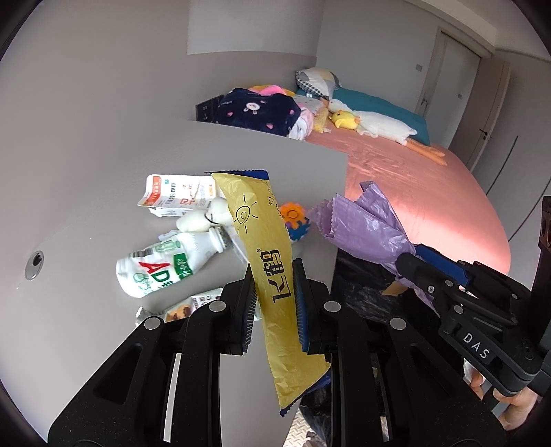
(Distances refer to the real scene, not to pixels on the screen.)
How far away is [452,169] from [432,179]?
54.7 cm

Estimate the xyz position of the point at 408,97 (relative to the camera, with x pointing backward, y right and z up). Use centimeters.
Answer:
(-217.4, 185.9, 170.3)

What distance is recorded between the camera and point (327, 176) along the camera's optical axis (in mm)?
425

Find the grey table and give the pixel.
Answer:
[86,179]

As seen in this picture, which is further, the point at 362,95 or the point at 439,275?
the point at 362,95

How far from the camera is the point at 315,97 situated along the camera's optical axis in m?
1.676

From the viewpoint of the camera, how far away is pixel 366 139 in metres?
1.358

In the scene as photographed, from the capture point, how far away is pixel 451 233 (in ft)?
2.691

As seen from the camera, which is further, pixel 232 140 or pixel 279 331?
pixel 232 140

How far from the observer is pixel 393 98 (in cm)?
226.4

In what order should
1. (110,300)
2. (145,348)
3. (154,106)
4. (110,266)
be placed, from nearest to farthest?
(145,348) < (110,300) < (110,266) < (154,106)

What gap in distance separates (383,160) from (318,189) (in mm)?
1016

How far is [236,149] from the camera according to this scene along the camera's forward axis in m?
0.463

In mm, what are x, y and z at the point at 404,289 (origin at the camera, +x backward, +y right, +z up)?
(-532, 387, -213)

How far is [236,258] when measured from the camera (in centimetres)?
26.7

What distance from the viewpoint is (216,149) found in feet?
1.501

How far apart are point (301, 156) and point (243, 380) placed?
0.440 meters

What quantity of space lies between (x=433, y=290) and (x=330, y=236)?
0.274 feet
